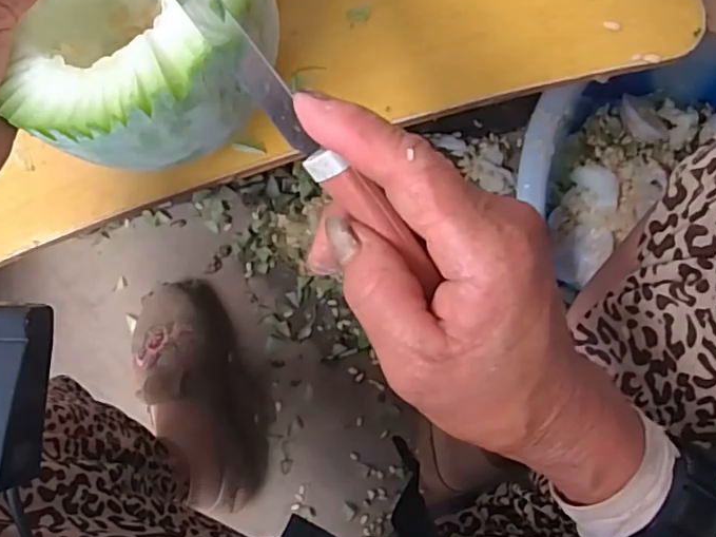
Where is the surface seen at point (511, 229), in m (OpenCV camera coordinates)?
(0.045, -0.012, 0.187)

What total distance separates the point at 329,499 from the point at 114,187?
411mm

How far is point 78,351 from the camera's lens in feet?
2.137

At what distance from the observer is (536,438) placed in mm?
210

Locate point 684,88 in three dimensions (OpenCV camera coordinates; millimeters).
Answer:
(326, -184, 568)

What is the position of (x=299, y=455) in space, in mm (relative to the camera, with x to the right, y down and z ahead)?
(-56, 186, 625)

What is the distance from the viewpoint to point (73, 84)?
213 mm

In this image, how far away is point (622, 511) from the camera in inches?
8.74

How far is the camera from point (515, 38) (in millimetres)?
320

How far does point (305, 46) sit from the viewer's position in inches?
12.85

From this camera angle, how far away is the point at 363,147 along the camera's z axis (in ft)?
0.626

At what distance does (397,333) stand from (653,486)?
0.118 metres

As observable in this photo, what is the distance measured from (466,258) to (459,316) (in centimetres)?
2.0

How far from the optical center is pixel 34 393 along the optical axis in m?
0.209

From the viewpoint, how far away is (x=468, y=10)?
322mm
